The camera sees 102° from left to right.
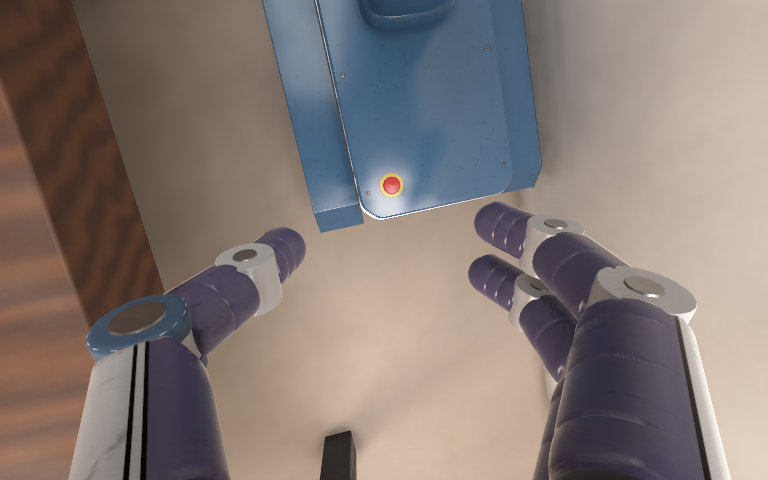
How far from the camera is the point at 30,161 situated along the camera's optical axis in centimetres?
13.4

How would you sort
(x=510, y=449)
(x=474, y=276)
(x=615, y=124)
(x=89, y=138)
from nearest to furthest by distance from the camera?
(x=474, y=276)
(x=89, y=138)
(x=615, y=124)
(x=510, y=449)

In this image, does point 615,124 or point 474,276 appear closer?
point 474,276

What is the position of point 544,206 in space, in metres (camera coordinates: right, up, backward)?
(0.409, 0.085, -0.806)

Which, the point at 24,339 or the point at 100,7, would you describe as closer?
the point at 24,339

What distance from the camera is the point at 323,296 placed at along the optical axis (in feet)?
2.963

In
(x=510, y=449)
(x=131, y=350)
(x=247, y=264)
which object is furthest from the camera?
(x=510, y=449)

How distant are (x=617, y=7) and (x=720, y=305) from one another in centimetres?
47.3

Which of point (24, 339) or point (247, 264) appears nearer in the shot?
point (247, 264)

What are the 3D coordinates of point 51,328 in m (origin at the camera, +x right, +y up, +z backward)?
(-0.149, -0.040, -0.142)

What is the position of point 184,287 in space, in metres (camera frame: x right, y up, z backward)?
(-0.056, -0.013, -0.088)

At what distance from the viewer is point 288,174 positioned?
2.800 ft

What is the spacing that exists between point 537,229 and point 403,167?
0.539 metres

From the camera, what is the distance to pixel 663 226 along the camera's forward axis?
1.647 ft

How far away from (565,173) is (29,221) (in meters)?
0.804

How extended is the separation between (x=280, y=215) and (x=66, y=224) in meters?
0.737

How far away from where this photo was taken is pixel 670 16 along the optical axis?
42.7cm

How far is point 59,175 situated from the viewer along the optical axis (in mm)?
146

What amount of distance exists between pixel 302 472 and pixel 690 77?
1.257 m

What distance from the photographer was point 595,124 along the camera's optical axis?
59.0 centimetres

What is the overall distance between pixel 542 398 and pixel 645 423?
1181mm

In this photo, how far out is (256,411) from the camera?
0.926m

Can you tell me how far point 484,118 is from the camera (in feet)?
2.031
